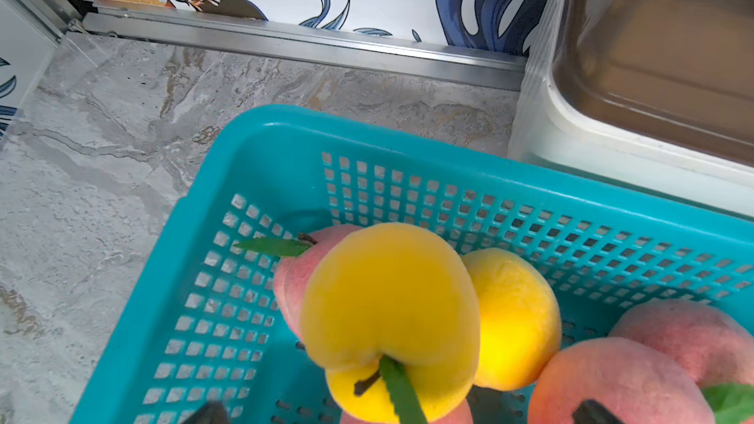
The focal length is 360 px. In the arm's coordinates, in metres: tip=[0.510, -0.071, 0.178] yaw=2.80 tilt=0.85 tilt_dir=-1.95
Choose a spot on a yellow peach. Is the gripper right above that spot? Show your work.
Yellow peach: at (390, 321)
Where the gripper would land: (399, 412)
Error right in the image ≈ -0.003 m
Error up in the image ≈ 0.027 m
Image right, in the arm's axes = (cos(yaw), sin(yaw)) = (cos(2.80), sin(2.80)) = (-0.942, 0.335)
Image up, in the arm's axes = (-sin(yaw), cos(yaw)) = (-0.335, -0.942)
Move = error right · image right + error up · image up = -0.003 · (-0.942, 0.335) + 0.027 · (-0.335, -0.942) = (-0.006, -0.026) m
New position = tip + move = (0.510, -0.071) + (-0.006, -0.026) = (0.504, -0.097) m
Length of the move = √((-0.006)² + (-0.026)²) = 0.027 m
Lined up (within 0.02 m)? 0.027 ≥ 0.02, so no
